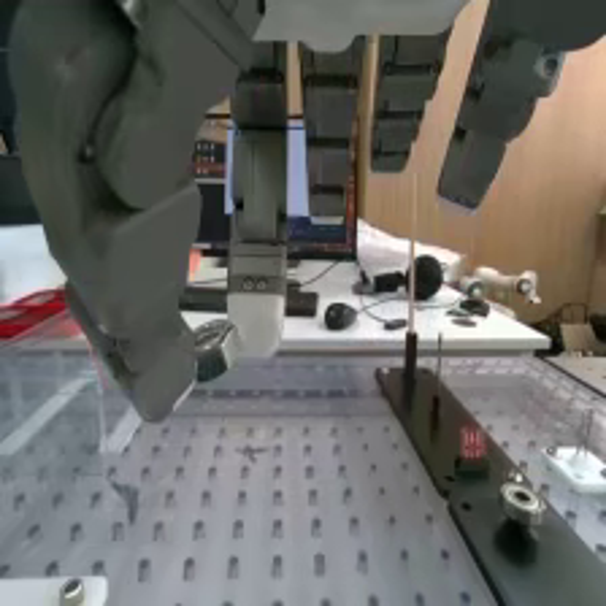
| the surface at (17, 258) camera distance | 99 centimetres |
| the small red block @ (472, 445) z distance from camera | 28 centimetres |
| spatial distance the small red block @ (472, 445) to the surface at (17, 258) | 116 centimetres |
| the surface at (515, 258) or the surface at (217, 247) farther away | The surface at (515, 258) |
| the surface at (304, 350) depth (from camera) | 77 centimetres |
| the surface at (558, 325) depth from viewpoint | 282 centimetres |
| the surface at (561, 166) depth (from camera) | 274 centimetres |
